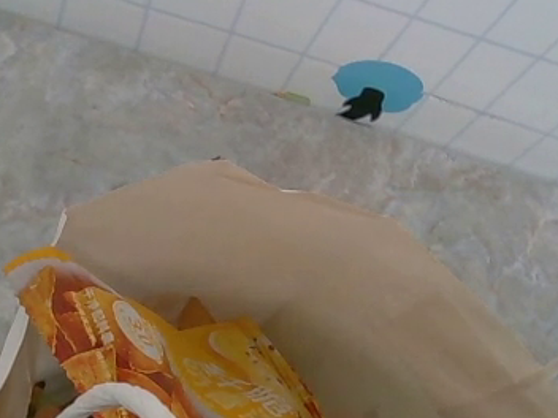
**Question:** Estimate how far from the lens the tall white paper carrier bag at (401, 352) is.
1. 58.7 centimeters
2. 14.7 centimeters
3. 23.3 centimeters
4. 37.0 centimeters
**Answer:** 3. 23.3 centimeters

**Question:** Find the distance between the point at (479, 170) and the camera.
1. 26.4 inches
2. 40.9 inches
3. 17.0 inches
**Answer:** 1. 26.4 inches

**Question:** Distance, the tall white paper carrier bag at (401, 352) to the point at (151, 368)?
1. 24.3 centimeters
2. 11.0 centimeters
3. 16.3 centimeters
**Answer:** 2. 11.0 centimeters

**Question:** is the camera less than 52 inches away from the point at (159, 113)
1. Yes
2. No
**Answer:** 1. Yes

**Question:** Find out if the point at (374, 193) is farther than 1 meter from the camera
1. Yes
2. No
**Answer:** 2. No

